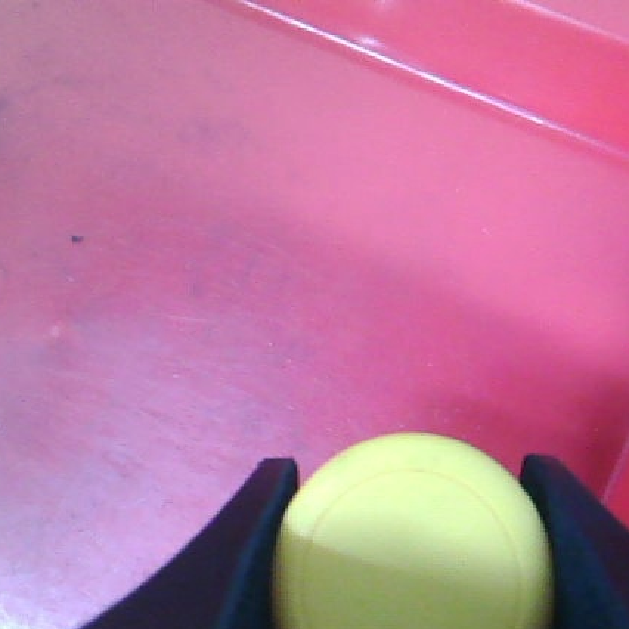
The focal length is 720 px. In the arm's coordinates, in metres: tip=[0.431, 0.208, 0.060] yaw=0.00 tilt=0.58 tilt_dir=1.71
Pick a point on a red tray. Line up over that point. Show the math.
Red tray: pixel (242, 232)
Going straight down, the gripper lands at: (407, 512)
Error right in the picture ≈ -0.053 m
Error up in the picture ≈ 0.074 m
Picture right, in the arm's axes = (cos(yaw), sin(yaw)) = (cos(0.00), sin(0.00)) = (1.000, 0.000)
Picture up, in the arm's axes = (-sin(yaw), cos(yaw)) = (0.000, 1.000)
Move = error right · picture right + error up · picture up = -0.053 · (1.000, 0.000) + 0.074 · (0.000, 1.000) = (-0.053, 0.074) m
Target = tip + move = (0.431, 0.208) + (-0.053, 0.074) = (0.378, 0.282) m
Distance to move = √((-0.053)² + 0.074²) = 0.091 m
Already lined up (within 0.02 m)? 0.091 ≥ 0.02, so no
